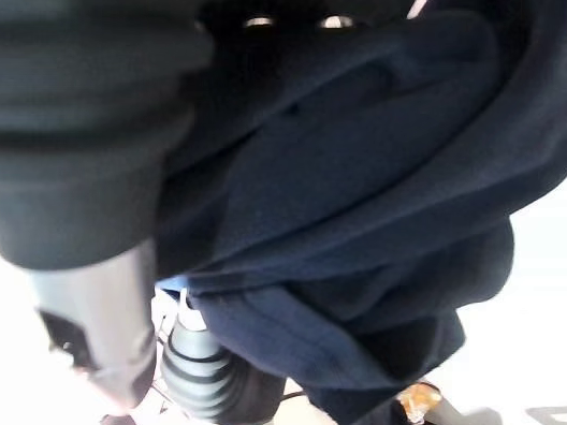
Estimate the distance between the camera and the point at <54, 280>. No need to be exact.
7 cm
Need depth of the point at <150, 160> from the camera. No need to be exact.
7 cm
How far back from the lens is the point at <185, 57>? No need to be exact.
6 cm
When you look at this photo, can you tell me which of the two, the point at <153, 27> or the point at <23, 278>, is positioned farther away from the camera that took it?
The point at <23, 278>
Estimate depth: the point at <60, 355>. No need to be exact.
9 cm
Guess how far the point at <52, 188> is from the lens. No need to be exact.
6 cm
